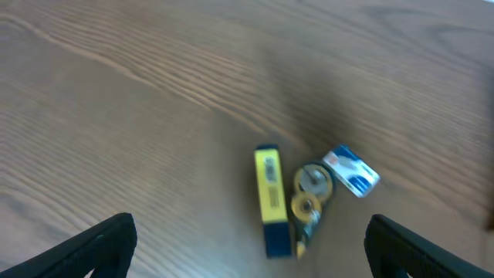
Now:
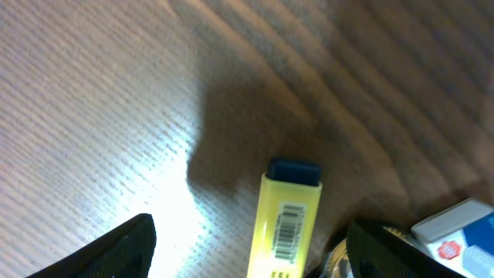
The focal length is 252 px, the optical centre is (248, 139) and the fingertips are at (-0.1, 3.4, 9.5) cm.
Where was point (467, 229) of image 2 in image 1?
[334, 151]
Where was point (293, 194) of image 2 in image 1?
[267, 153]
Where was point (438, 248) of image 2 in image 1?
[329, 161]
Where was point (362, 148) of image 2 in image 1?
[291, 139]
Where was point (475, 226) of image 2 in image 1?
[337, 149]
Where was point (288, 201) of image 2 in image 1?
[266, 156]
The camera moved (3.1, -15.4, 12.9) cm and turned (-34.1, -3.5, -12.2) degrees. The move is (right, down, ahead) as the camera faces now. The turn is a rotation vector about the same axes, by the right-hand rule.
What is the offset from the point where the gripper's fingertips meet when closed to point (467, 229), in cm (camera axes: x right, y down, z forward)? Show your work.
In image 1: (334, 151)
Lens distortion: small
Corrected for the turn = (334, 151) rotated by (34.1, 3.5, 12.2) degrees = (379, 10)
Shift in y = 10 - 229 = -219 px
Pixels from centre = 10 - 139 = -129 px
Depth = (focal length * move down - pixels from centre * move ahead) / shift = (252 * (-15.4) - (-129) * 12.9) / (-219) = (-3880.8 - (-1664.1)) / (-219) = -2216.7 / (-219) = 10.1 cm
Right of the camera ≈ 8.9 cm
Down from the camera ≈ 3.7 cm
From the fingertips = (right, down, depth) - fingertips = (8.9, 3.7, 10.1) - (-0.1, 3.4, 9.5) = (9.0, 0.3, 0.6) cm
Is that point where the fingertips would close? no
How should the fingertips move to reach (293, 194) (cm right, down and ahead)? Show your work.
In image 1: (267, 153)
Lens distortion: small
Corrected for the turn = (267, 153) rotated by (34.1, 3.5, 12.2) degrees = (301, -4)
Shift in y = -4 - 194 = -198 px
Pixels from centre = -4 - 139 = -143 px
Depth = (focal length * move down - pixels from centre * move ahead) / shift = (252 * (-15.4) - (-143) * 12.9) / (-198) = (-3880.8 - (-1844.7)) / (-198) = -2036.1 / (-198) = 10.3 cm
Right of the camera = (x - centre x) * depth / focal length = (293 - 248) * 10.3 / 252 = 1.8 cm
Down from the camera = (y - centre y) * depth / focal length = (194 - 139) * 10.3 / 252 = 2.2 cm
From the fingertips = (right, down, depth) - fingertips = (1.8, 2.2, 10.3) - (-0.1, 3.4, 9.5) = (1.9, -1.2, 0.8) cm
Is that point where the fingertips would close? maybe
